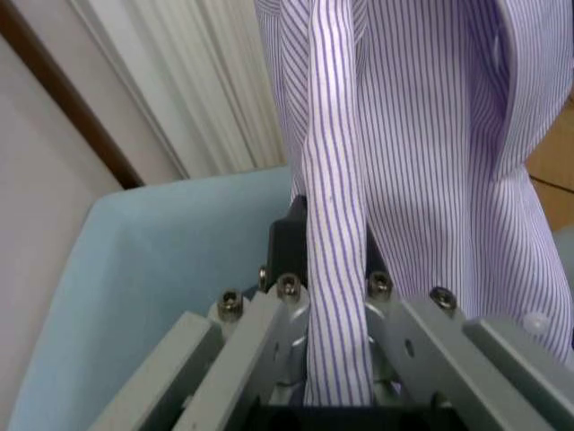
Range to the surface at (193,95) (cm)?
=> roughly 105.4 cm
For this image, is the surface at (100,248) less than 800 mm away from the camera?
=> yes
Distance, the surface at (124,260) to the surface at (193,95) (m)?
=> roughly 0.602 m
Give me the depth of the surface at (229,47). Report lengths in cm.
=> roughly 103.9 cm
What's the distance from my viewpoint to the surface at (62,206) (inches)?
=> roughly 24.7 in
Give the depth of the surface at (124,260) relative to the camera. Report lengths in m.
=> roughly 0.602 m
